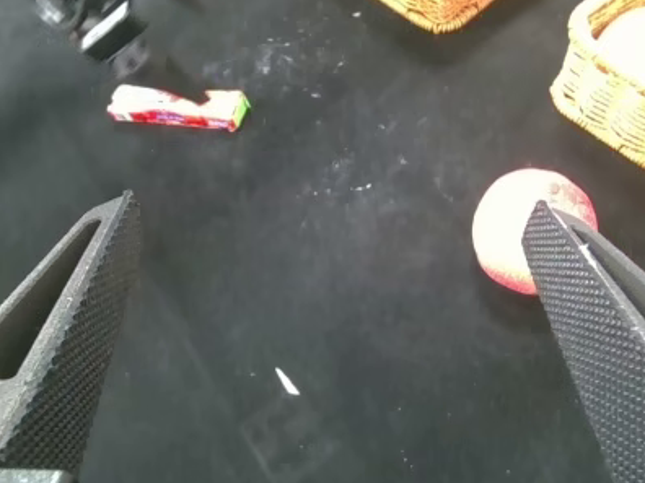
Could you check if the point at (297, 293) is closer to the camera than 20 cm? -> Nope
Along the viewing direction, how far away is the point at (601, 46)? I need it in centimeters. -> 33.0 cm
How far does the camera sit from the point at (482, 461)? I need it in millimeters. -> 309 mm
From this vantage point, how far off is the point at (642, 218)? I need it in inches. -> 13.7 in
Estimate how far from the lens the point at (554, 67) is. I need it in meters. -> 0.407 m
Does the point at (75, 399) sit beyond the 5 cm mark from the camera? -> Yep
